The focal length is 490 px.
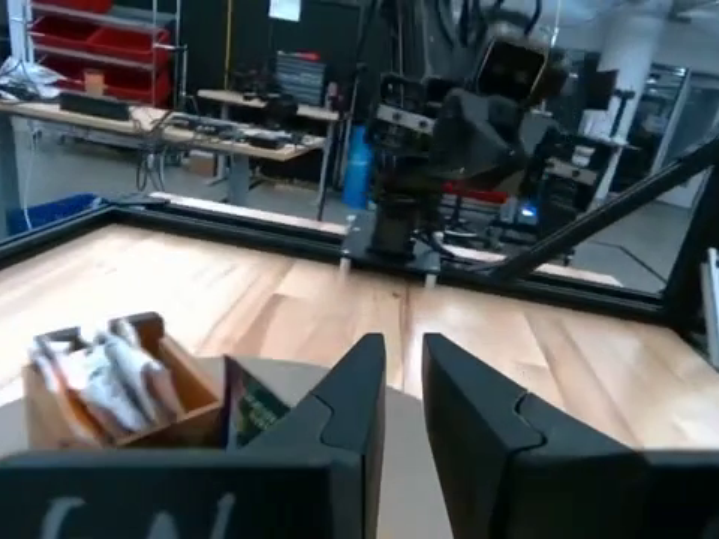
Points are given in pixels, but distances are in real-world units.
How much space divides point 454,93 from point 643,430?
0.980 feet

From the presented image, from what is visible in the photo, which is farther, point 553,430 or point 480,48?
point 480,48

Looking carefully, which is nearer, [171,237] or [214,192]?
[171,237]

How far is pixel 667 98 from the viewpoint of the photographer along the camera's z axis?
12.507 ft

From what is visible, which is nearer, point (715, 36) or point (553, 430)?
point (553, 430)

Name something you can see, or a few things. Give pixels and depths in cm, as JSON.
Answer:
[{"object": "tray", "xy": [198, 425], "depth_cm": 23.9}]

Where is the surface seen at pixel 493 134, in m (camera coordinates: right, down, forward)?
(0.085, -0.086, 0.309)

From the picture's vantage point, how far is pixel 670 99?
3809 mm

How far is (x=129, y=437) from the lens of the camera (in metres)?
0.216

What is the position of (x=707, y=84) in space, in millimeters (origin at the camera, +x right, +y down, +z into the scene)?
(2707, -1437, 3737)

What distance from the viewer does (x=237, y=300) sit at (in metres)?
0.477

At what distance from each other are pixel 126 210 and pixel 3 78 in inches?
80.73

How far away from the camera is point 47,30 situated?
3.860 meters

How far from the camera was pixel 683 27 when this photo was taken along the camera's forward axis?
12.621ft

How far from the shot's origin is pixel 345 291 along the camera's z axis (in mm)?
540

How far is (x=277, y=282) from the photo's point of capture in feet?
1.761

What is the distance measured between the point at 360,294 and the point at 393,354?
4.99 inches

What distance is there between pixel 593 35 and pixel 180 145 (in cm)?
364.7
